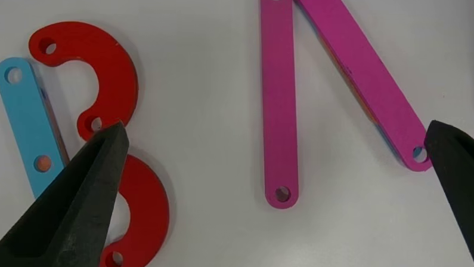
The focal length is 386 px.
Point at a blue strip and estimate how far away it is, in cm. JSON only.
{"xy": [27, 123], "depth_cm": 20.3}
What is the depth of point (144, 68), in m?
0.22
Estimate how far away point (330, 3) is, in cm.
21.1
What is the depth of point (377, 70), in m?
0.21
